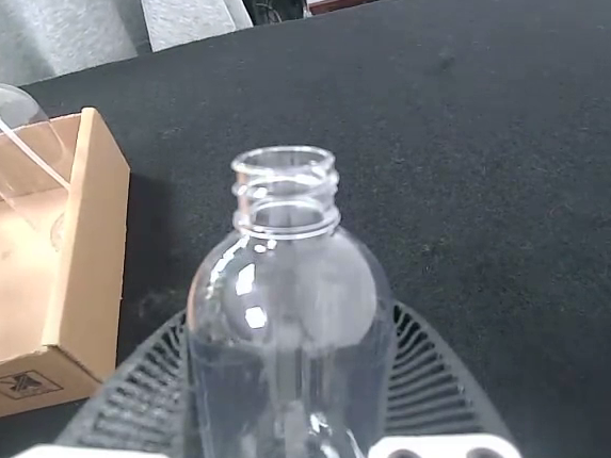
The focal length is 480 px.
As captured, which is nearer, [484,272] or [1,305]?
[484,272]

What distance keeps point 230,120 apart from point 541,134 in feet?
0.595

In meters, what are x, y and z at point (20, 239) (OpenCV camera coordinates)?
(-0.166, 0.006, 0.281)

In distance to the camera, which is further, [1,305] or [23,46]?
[23,46]

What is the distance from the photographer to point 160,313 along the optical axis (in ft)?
0.783

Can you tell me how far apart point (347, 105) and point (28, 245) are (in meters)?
0.205

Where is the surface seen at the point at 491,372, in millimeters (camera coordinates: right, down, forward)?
(75, 58, 199)

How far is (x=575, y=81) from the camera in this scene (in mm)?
278

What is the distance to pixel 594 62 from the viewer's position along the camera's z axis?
283 mm

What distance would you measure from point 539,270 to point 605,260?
28 millimetres

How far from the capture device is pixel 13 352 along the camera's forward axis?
23.9cm

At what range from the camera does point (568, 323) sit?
20.4cm

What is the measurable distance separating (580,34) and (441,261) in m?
0.182

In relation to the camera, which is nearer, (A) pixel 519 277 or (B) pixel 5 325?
(A) pixel 519 277

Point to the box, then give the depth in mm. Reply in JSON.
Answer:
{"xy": [82, 257], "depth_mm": 214}

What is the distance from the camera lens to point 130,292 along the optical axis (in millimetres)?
250

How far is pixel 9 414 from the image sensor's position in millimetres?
223

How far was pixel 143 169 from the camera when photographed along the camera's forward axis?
300 mm
